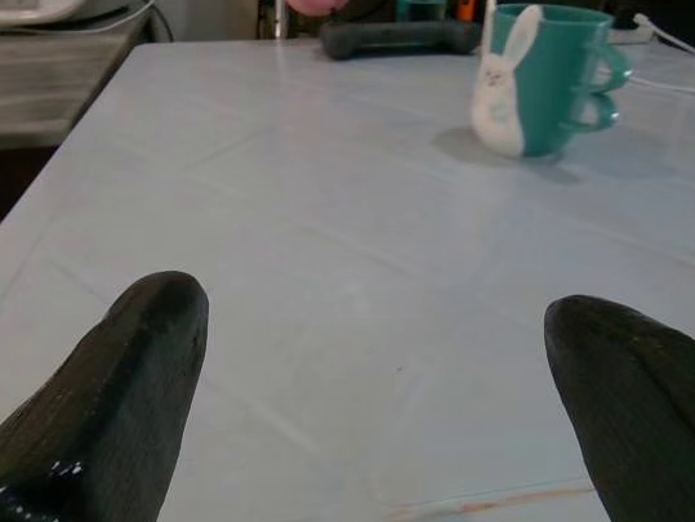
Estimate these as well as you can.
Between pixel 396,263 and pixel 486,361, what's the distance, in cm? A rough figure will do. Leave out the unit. 7
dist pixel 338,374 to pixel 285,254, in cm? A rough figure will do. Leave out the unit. 9
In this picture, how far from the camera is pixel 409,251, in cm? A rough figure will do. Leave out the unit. 27
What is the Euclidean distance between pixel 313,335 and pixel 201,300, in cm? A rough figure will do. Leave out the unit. 12
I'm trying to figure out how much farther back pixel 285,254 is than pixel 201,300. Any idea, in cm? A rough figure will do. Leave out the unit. 17
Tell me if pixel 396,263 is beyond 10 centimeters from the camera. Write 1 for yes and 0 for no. 1
